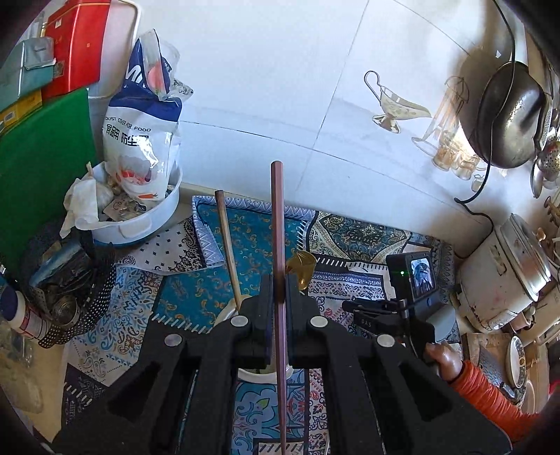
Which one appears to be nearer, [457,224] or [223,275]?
[223,275]

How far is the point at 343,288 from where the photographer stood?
0.367 meters

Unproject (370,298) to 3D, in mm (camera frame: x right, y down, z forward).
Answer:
(170, 139, 369)

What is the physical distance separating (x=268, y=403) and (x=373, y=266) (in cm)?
33.0

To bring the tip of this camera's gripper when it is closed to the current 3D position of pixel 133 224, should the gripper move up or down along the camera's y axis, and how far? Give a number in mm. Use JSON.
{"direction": "up", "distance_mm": 36}

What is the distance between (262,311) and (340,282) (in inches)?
12.44

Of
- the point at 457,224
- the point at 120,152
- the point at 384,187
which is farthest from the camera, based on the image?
the point at 457,224

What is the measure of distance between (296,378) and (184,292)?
206 mm

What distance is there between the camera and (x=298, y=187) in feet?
1.271

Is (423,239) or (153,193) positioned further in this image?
(423,239)

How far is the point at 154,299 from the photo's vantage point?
26.5 centimetres

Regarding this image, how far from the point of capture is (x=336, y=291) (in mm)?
359

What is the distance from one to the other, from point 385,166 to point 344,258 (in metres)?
0.199

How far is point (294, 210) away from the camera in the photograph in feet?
1.301

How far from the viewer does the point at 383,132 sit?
0.297 meters

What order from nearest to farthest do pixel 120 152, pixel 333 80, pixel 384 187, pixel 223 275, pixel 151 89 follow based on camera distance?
1. pixel 151 89
2. pixel 120 152
3. pixel 333 80
4. pixel 223 275
5. pixel 384 187

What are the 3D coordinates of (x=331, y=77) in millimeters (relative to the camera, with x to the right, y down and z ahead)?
(73, -211, 248)

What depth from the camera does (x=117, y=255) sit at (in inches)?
9.36

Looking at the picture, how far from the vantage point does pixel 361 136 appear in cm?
30.9

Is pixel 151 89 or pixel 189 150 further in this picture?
pixel 189 150

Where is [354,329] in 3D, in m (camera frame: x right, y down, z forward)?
(0.123, 0.174, 0.316)

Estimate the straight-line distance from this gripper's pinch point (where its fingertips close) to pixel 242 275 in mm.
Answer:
221

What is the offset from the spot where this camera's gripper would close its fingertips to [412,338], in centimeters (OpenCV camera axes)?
(16.4, 10.6, 7.3)

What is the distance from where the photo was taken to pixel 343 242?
0.448 metres

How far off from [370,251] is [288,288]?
405 mm

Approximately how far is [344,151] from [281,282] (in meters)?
0.281

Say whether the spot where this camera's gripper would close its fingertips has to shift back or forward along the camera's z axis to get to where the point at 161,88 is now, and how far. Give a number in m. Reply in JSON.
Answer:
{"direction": "forward", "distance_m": 0.028}
